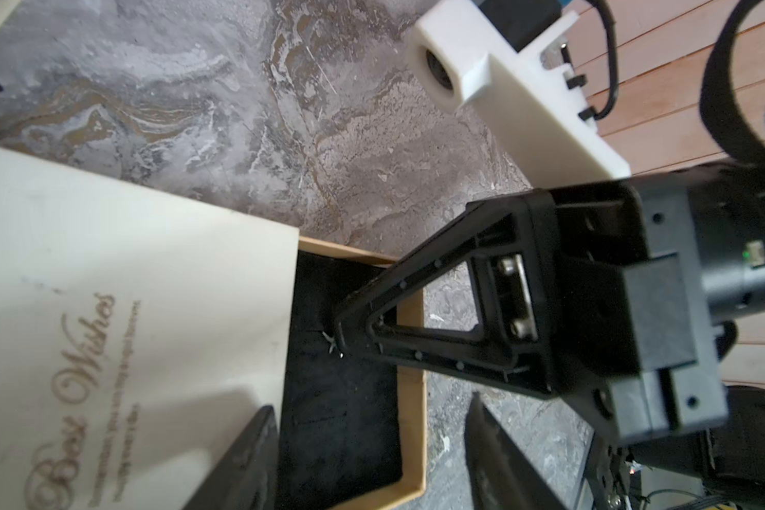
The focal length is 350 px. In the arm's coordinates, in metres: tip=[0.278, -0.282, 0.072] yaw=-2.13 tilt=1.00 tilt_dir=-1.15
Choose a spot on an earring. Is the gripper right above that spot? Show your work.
Earring: pixel (329, 340)
Spot straight below the gripper: (302, 399)
Offset right in the picture ≈ 0.011 m
Offset up in the picture ≈ 0.019 m
Picture right, in the arm's axes = (cos(yaw), sin(yaw)) = (cos(-2.13), sin(-2.13)) = (-0.531, -0.848)
Picture up, in the arm's axes = (-sin(yaw), cos(yaw)) = (0.848, -0.531)
Move = offset right × picture right + offset up × picture up = 0.011 × (-0.531, -0.848) + 0.019 × (0.848, -0.531) = (0.010, -0.019) m
Goal = tip + move = (0.278, -0.282) + (0.010, -0.019) = (0.288, -0.301) m
Distance to move = √(0.010² + (-0.019)²) = 0.021 m
Lined up (within 0.02 m)? 0.021 ≥ 0.02, so no
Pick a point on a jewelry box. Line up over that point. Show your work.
Jewelry box: pixel (101, 236)
Spot straight below the gripper: (302, 399)
Offset right in the picture ≈ -0.066 m
Offset up in the picture ≈ 0.040 m
Picture right, in the arm's axes = (cos(yaw), sin(yaw)) = (cos(-2.13), sin(-2.13)) = (-0.531, -0.848)
Picture up, in the arm's axes = (-sin(yaw), cos(yaw)) = (0.848, -0.531)
Move = offset right × picture right + offset up × picture up = -0.066 × (-0.531, -0.848) + 0.040 × (0.848, -0.531) = (0.069, 0.035) m
Goal = tip + move = (0.278, -0.282) + (0.069, 0.035) = (0.347, -0.247) m
Distance to move = √(0.069² + 0.035²) = 0.077 m
Already lined up (within 0.02 m)? 0.077 ≥ 0.02, so no
